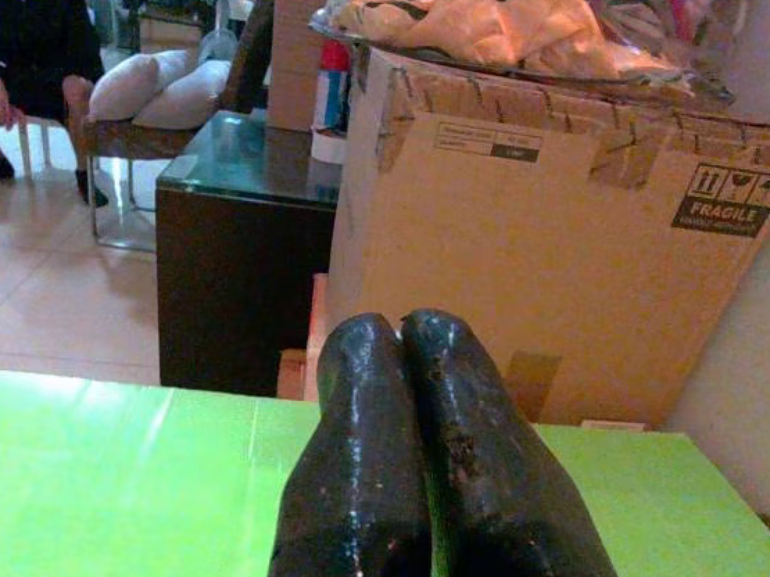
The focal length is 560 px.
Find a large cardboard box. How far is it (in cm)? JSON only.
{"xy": [588, 228], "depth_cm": 41.6}
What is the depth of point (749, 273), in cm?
45.3
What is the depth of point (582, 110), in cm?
37.7
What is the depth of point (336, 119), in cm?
107.0
